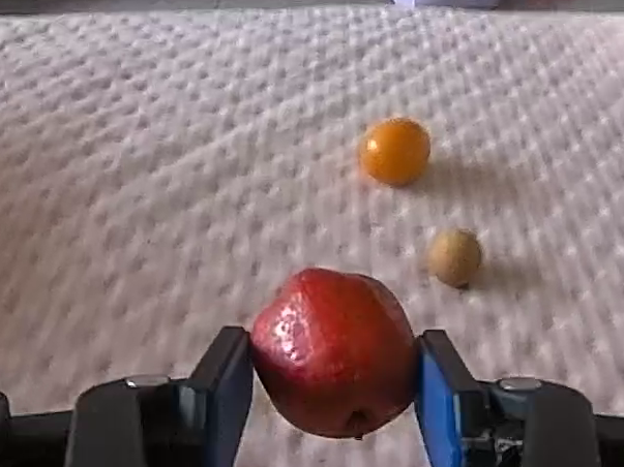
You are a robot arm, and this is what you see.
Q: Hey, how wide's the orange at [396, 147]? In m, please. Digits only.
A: 0.034
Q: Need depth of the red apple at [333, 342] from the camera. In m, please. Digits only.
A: 0.145
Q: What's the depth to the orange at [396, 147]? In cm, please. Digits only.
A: 37.8
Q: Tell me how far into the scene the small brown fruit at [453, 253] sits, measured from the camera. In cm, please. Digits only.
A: 32.0
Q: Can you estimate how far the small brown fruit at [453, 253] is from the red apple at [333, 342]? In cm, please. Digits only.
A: 18.2
